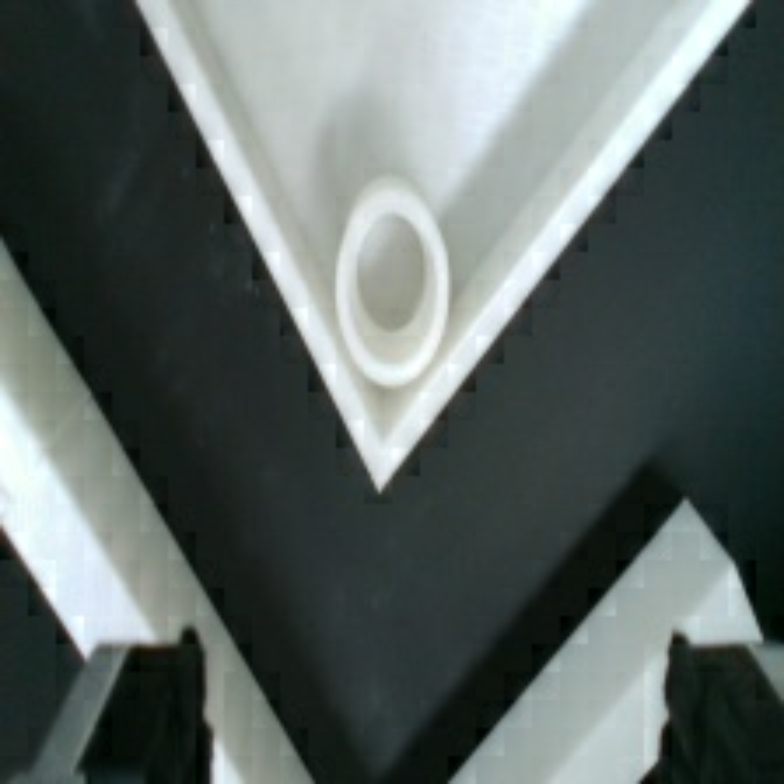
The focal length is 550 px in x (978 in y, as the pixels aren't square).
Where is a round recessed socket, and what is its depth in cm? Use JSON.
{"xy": [393, 264], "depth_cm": 18.4}
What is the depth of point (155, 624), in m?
0.17
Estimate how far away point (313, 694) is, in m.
0.21
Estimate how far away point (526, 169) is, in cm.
18.0
